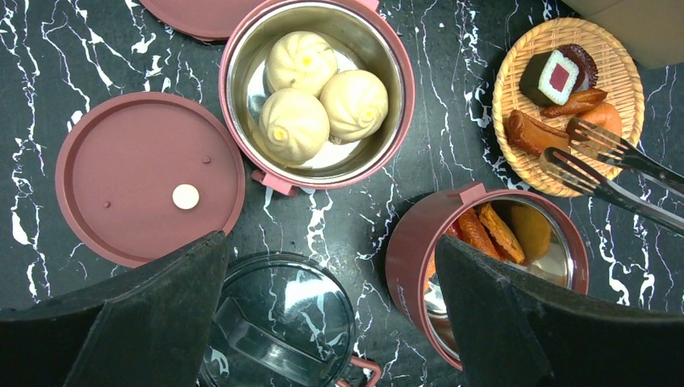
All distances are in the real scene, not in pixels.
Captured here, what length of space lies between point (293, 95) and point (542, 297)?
0.727ft

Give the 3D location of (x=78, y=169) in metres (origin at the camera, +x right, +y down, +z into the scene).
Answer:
(-0.208, -0.022, 0.279)

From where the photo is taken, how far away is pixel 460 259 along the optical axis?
0.396ft

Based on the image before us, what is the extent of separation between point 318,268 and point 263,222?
0.066 metres

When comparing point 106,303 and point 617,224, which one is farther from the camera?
point 617,224

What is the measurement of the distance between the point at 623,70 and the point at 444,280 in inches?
15.09

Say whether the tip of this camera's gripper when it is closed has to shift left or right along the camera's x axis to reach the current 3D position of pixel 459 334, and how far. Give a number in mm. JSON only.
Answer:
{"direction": "right", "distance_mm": 45}

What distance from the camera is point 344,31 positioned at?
285 millimetres

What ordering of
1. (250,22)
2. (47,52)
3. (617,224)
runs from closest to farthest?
(250,22) → (47,52) → (617,224)

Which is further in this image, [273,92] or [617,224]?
[617,224]

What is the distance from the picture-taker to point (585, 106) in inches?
13.38

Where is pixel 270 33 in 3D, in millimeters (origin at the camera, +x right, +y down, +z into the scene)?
(-50, -126, 267)

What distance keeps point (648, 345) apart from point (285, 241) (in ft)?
0.937

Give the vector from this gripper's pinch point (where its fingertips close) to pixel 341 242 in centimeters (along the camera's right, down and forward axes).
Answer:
(0.8, 2.5, 18.1)

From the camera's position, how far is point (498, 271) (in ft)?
0.324

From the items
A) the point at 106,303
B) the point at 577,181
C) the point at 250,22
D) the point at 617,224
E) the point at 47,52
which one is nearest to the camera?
the point at 106,303

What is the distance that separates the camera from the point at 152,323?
0.088 meters

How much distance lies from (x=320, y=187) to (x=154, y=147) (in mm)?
148

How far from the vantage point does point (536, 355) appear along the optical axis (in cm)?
7.5

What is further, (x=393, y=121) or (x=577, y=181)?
(x=577, y=181)

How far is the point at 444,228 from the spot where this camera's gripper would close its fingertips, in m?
0.127

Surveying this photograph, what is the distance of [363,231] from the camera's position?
1.096 feet

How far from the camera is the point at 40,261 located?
27.9cm

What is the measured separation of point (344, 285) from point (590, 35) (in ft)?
1.166

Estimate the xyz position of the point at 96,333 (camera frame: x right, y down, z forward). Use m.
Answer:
(-0.047, 0.027, 0.067)

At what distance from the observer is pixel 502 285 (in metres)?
0.090

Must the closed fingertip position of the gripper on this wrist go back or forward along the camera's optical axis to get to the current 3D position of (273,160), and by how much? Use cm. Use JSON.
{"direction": "forward", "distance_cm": 13.7}
